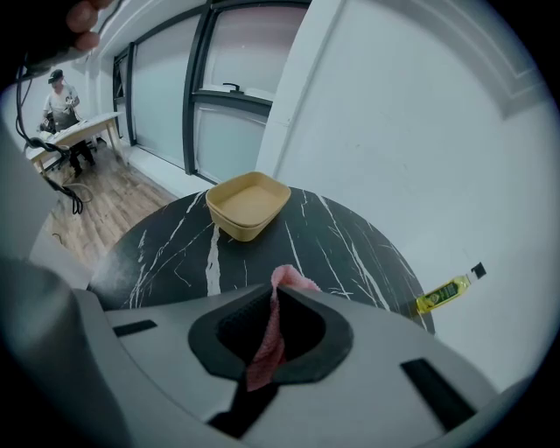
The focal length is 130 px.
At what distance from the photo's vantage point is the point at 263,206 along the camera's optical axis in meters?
0.300

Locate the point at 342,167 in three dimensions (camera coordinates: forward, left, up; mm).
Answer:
(570, -310, 252)

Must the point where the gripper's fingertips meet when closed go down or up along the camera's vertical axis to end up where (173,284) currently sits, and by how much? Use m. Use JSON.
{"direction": "down", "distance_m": 0.038}

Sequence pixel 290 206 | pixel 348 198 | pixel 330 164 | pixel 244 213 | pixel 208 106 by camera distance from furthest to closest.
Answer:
pixel 208 106 > pixel 348 198 > pixel 330 164 > pixel 290 206 > pixel 244 213

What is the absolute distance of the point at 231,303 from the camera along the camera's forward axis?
70 millimetres

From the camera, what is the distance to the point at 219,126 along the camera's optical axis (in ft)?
3.037

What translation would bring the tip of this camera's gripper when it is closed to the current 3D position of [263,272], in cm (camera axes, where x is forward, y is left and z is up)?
(9.9, 1.6, -3.2)

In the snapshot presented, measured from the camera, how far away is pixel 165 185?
1107 millimetres

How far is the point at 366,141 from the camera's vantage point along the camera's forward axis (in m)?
0.463

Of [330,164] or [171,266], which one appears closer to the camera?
[171,266]

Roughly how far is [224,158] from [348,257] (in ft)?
4.067

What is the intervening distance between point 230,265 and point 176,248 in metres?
0.096

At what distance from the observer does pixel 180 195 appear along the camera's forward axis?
3.622 feet

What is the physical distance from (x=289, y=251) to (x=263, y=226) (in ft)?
0.226

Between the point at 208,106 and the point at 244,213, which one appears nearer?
the point at 244,213

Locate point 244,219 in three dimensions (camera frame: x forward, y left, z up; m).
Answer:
(0.254, 0.065, 0.002)

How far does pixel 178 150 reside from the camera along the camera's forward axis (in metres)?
1.177

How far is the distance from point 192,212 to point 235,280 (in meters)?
0.163

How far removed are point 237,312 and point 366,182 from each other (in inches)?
28.11

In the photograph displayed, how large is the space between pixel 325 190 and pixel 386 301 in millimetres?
563

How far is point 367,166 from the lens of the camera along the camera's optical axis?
1.704 ft

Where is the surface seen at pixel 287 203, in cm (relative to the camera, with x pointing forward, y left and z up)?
(35.6, -2.7, 4.6)

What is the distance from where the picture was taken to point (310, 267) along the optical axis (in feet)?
0.779

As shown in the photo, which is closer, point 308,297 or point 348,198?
point 308,297

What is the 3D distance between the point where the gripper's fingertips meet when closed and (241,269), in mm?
107

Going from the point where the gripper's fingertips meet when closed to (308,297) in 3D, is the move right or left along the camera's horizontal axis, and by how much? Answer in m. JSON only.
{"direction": "right", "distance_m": 0.028}

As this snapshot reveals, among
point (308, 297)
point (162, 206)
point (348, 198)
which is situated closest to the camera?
point (308, 297)
